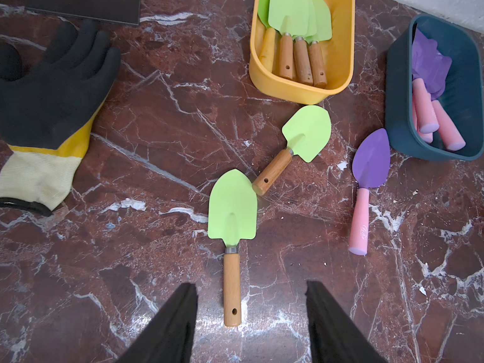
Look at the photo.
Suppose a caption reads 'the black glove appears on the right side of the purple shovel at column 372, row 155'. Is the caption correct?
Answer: no
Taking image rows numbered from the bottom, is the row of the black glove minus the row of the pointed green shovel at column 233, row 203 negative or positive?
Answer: positive
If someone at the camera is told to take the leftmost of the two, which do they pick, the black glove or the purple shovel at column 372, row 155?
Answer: the black glove
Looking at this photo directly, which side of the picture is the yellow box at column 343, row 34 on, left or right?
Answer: right
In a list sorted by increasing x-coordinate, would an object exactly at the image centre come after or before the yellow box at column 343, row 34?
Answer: before
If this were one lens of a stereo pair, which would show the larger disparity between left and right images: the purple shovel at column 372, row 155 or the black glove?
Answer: the black glove
